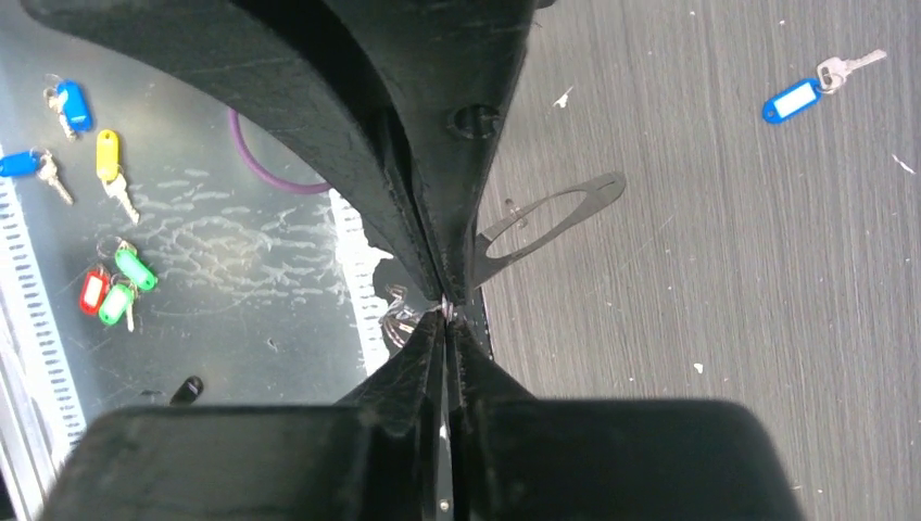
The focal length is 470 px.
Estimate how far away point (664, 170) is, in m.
0.417
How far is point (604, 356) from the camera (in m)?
0.450
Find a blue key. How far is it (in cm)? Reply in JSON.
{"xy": [800, 97], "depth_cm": 39.2}
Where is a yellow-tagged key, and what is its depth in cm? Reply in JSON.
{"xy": [106, 141], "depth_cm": 45.8}
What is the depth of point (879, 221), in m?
0.406
